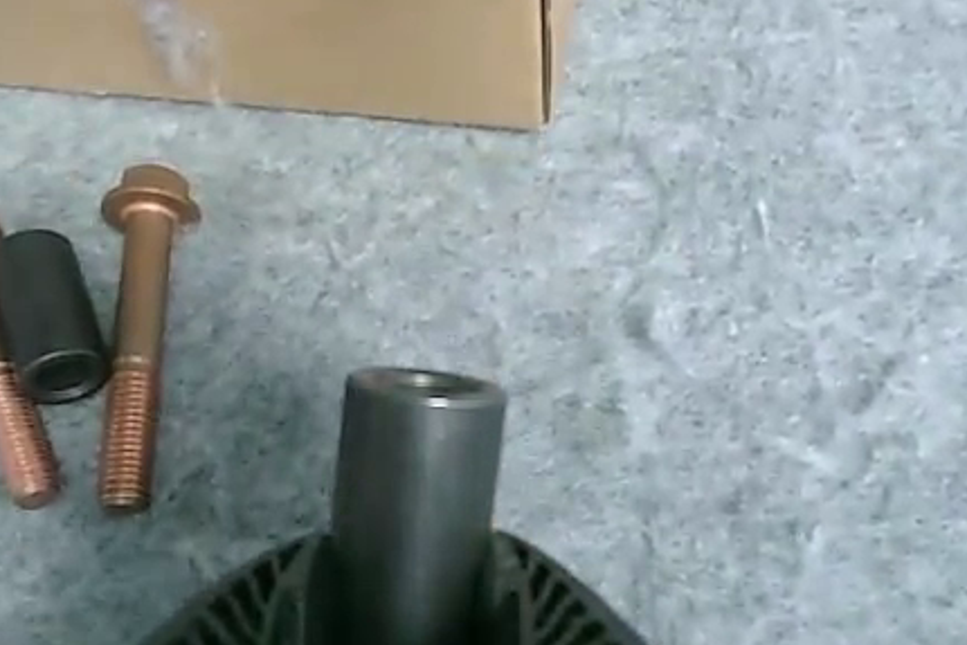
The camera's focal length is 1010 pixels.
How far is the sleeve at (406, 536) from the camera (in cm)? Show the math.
True span ≈ 1.9 cm
Edges: (330, 528), (487, 545)
Span in the image = √((487 - 330)² + (545 - 528)²) = 158 px
Depth = focal length × true span / span in the image = 1010 × 1.9 / 158 = 12.1 cm
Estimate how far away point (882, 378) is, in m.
0.20
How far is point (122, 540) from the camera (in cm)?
19.4
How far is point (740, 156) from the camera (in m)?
0.22
